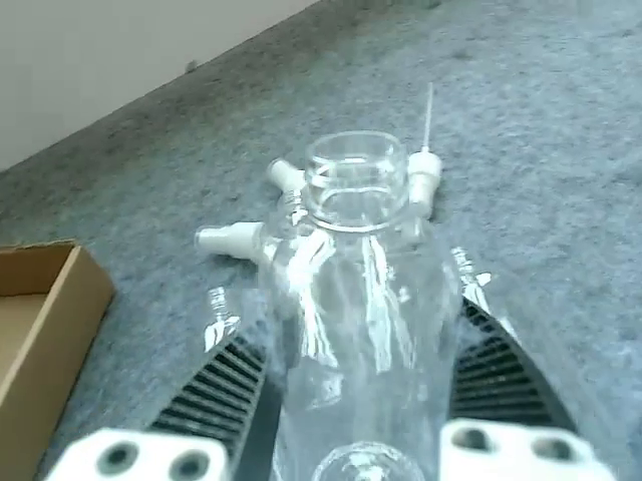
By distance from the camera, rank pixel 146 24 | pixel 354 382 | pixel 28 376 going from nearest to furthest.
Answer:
pixel 354 382
pixel 28 376
pixel 146 24

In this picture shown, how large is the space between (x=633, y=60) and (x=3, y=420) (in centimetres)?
45.7

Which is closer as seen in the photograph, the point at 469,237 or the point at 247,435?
the point at 247,435

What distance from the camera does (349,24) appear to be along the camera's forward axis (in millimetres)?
498

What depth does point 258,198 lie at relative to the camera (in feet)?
1.07

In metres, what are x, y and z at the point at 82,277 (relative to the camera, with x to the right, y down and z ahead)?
(-0.130, 0.021, 0.248)

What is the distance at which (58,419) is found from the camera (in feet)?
0.75

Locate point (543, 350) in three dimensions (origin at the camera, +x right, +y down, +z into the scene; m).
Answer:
(0.102, 0.051, 0.208)

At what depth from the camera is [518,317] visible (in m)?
0.22

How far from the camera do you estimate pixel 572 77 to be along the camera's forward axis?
0.35 metres

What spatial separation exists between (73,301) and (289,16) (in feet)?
1.34

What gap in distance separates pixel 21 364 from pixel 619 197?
12.58 inches

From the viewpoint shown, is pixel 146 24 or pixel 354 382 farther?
pixel 146 24

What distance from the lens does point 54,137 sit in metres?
0.41

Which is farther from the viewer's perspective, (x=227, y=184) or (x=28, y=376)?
(x=227, y=184)

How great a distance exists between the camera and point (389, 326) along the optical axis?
0.347 feet

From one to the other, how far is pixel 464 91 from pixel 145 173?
269mm

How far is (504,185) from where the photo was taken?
285 millimetres

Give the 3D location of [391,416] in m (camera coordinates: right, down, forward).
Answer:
(0.016, 0.041, 0.106)

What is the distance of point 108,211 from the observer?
34.9 centimetres

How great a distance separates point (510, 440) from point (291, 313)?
0.05 metres

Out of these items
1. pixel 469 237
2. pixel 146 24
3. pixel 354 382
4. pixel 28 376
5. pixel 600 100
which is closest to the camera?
pixel 354 382

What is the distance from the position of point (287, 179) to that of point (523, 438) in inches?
10.10
